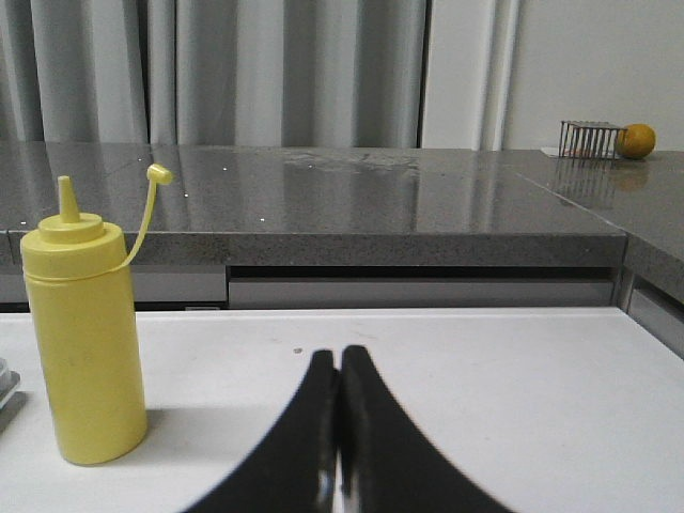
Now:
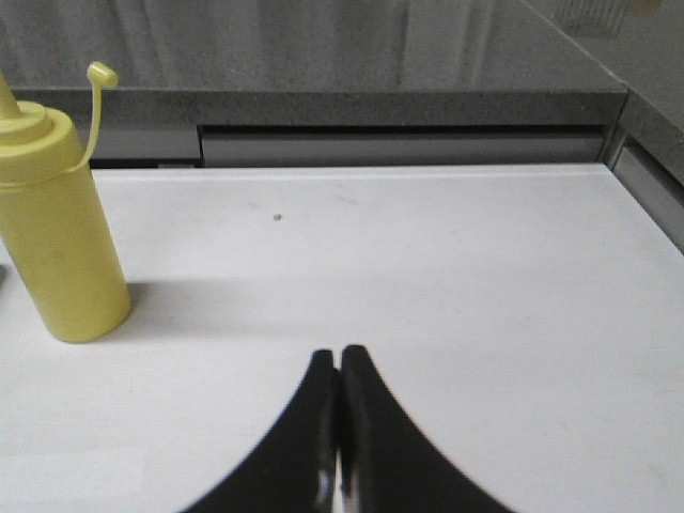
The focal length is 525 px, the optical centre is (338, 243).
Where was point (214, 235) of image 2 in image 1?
[234, 366]
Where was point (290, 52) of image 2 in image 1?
[313, 208]
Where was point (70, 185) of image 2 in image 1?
[109, 284]
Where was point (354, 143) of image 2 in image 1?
[372, 285]
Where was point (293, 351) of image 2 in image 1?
hidden
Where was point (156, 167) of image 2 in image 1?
[183, 309]
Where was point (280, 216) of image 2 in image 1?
[300, 349]
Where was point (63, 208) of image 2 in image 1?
[101, 308]
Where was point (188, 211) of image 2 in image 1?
[211, 344]
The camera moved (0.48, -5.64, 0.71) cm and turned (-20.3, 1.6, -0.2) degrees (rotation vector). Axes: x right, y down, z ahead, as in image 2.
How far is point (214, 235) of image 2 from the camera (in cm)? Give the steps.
Same point in image 1: (234, 366)
Lens distortion: small
Corrected for the turn = (234, 366) rotated by (20.3, -1.6, 0.2) degrees = (221, 177)
Parallax in y = 177 − 235 = -58 px
Pixels from centre = 177 − 243 = -66 px
Depth = (focal length × move down − pixels from centre × move ahead) / parallax = (525 × (-5.64) − (-66) × 0.71) / (-58) = (-2961 − (-46.86)) / (-58) = -2914.14 / (-58) = 50.2 cm
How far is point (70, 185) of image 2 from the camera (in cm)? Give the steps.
Same point in image 1: (109, 284)
Lens distortion: small
Corrected for the turn = (109, 284) rotated by (20.3, -1.6, 0.2) degrees = (83, 92)
Parallax in y = 92 − 185 = -93 px
Pixels from centre = 92 − 243 = -151 px
Depth = (focal length × move down − pixels from centre × move ahead) / parallax = (525 × (-5.64) − (-151) × 0.71) / (-93) = (-2961 − (-107.21)) / (-93) = -2853.79 / (-93) = 30.7 cm
